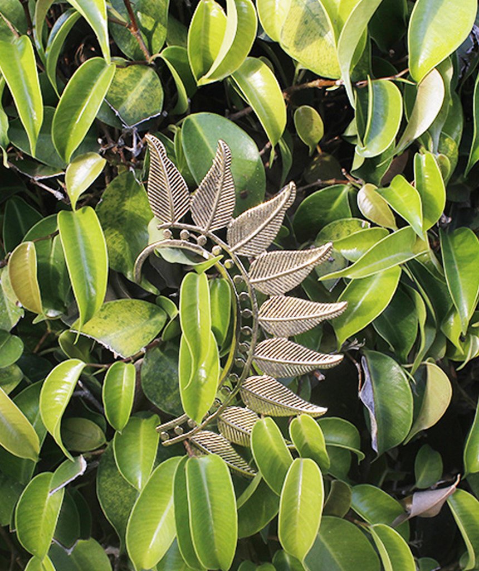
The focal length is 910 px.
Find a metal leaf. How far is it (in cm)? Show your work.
Position in the image: (215, 193)
Endpoints: (207, 230), (225, 143)
Apparent size = sqrt((225 - 207)^2 + (230 - 143)^2) = 89 px
True size: about 2.3 cm
Distance = focal length * true size / apparent size = 910 * 2.3 / 89 = 23.5 cm
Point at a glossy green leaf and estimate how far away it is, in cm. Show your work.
Position in the image: (84, 259)
Endpoints: (78, 209), (92, 315)
Apparent size = sqrt((92 - 78)^2 + (315 - 209)^2) = 107 px
True size: about 2.8 cm
Distance = focal length * true size / apparent size = 910 * 2.8 / 107 = 23.8 cm
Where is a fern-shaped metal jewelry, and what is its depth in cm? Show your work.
Position in the image: (246, 306)
Endpoints: (219, 141), (253, 473)
Apparent size = sqrt((253 - 219)^2 + (473 - 141)^2) = 334 px
True size: about 9.0 cm
Distance = focal length * true size / apparent size = 910 * 9.0 / 334 = 24.5 cm
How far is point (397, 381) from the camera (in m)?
0.259
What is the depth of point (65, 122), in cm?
23.5
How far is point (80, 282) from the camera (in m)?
0.234
